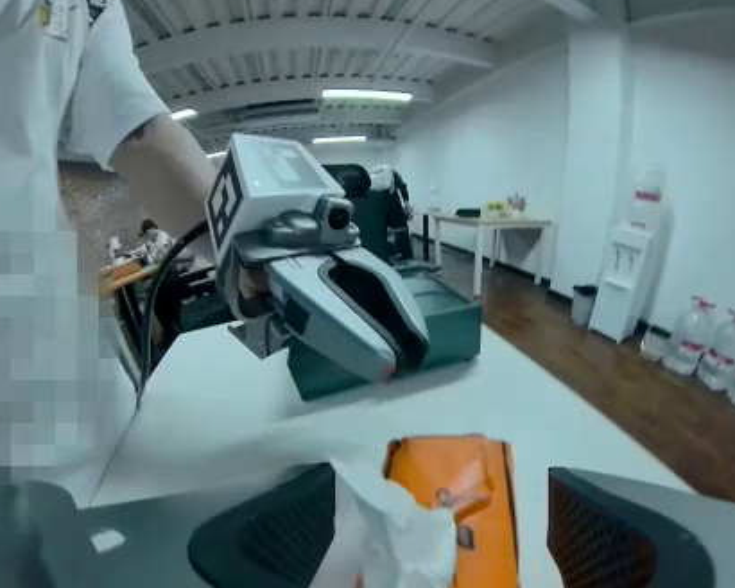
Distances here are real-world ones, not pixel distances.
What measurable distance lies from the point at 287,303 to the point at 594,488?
169mm

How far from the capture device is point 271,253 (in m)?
0.18

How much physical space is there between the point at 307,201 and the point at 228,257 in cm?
6.7

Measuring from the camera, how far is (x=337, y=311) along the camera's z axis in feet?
0.52

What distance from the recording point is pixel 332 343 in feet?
0.52

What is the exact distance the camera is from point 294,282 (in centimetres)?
16.5

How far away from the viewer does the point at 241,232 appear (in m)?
0.18

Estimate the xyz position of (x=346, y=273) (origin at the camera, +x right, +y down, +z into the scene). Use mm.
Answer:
(-16, -16, 213)

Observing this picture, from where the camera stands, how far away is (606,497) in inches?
1.48

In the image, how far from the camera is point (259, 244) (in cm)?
18.2

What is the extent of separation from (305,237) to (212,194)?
0.312 feet

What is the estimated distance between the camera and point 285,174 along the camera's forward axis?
0.653 ft

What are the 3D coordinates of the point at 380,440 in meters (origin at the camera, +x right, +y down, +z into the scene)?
(0.011, 0.177, 0.302)

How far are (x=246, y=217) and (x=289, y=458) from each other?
26.8cm
